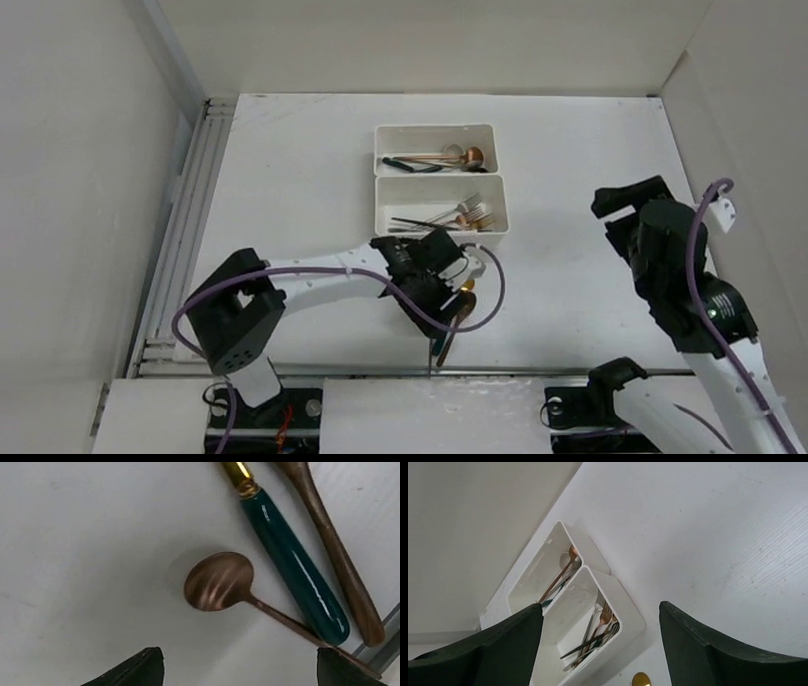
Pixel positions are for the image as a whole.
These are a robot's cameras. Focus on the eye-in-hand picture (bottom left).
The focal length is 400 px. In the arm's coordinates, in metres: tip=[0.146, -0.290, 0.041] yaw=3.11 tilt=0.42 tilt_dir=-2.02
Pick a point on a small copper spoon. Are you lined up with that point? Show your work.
Small copper spoon: at (217, 582)
Where the gripper would land: (227, 618)
Gap right in the picture: about -0.004 m
Gap up in the picture: about 0.022 m
Picture right, in the arm's axes = (cos(yaw), sin(yaw)) = (cos(3.11), sin(3.11)) = (-1.000, 0.032)
Picture up, in the arm's axes = (-sin(yaw), cos(yaw)) = (-0.032, -1.000)
Move = gap right * picture right + gap up * picture up = -0.004 * (-1.000, 0.032) + 0.022 * (-0.032, -1.000) = (0.003, -0.022) m
Target = tip + move = (0.146, -0.290) + (0.003, -0.022) = (0.149, -0.312) m
Distance to move = sqrt(0.003^2 + (-0.022)^2) = 0.022 m
Lined up (within 0.02 m)? 0.022 >= 0.02, so no
